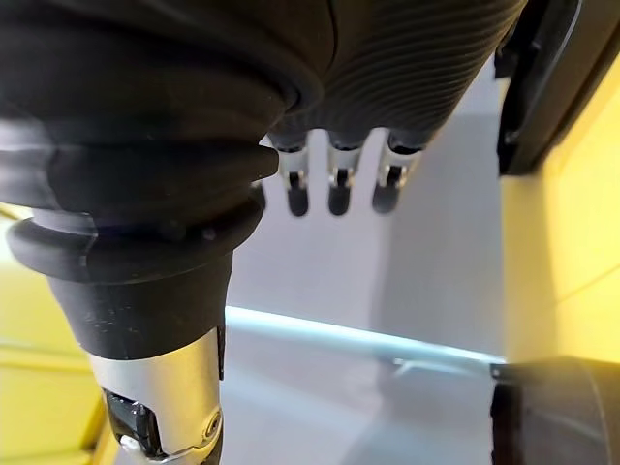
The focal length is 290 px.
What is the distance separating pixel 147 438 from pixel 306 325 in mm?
780

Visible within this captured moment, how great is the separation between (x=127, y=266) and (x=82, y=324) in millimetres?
23

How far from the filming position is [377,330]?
781 mm

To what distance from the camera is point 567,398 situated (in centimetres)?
16.4

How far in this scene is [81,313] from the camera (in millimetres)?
60

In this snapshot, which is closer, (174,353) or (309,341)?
(174,353)

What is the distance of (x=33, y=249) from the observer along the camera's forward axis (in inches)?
1.95

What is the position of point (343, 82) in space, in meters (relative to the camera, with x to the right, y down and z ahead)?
(0.010, -0.040, 0.073)

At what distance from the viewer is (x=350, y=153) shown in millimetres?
125

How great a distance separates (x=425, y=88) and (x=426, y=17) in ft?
0.06

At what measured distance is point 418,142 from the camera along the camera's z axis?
104mm

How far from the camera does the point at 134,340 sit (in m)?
0.07

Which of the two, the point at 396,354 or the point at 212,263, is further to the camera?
the point at 396,354

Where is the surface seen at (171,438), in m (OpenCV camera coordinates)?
(-0.037, 0.055, 0.083)

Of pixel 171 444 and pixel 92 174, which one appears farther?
pixel 171 444

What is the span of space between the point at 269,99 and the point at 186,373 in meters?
0.07

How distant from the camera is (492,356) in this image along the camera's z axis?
689 mm
